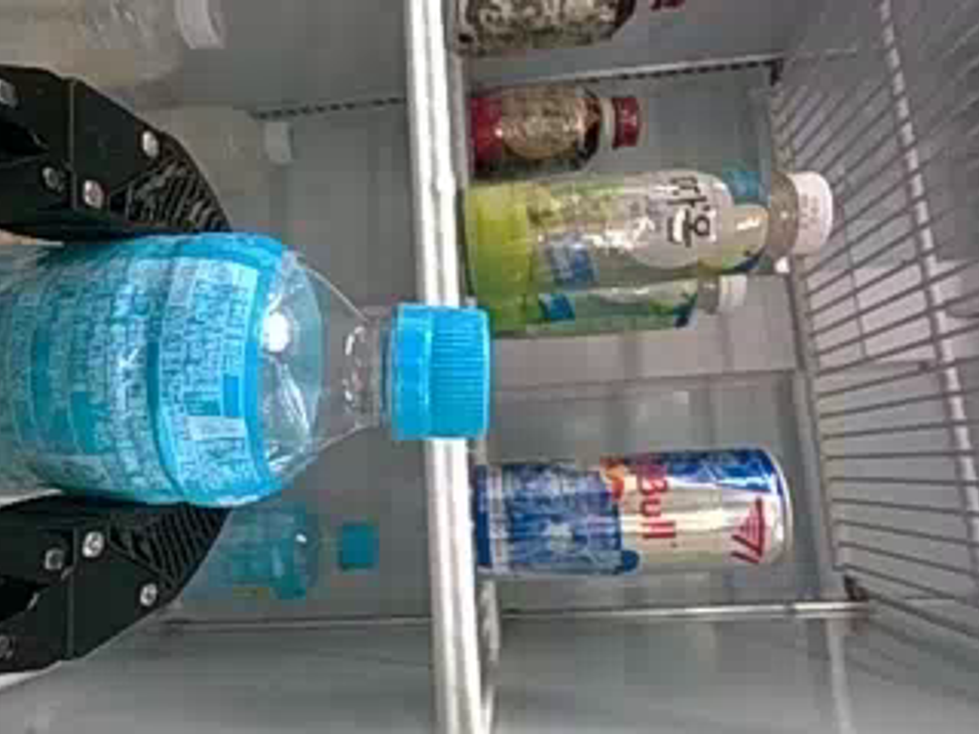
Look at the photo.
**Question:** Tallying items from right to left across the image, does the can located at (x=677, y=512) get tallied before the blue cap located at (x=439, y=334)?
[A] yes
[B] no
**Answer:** A

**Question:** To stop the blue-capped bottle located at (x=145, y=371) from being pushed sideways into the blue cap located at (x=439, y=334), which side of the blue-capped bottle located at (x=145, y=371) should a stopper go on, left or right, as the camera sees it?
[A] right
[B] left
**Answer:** A

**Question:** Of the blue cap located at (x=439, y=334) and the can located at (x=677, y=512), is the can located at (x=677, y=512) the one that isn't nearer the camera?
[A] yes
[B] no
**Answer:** A

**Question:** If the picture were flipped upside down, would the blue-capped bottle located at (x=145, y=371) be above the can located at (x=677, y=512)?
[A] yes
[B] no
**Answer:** B

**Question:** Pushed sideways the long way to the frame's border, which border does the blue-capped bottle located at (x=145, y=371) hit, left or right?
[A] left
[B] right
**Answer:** B

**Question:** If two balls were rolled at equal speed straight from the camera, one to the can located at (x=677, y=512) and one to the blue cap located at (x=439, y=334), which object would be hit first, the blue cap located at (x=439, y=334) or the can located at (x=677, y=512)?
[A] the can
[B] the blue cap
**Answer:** B

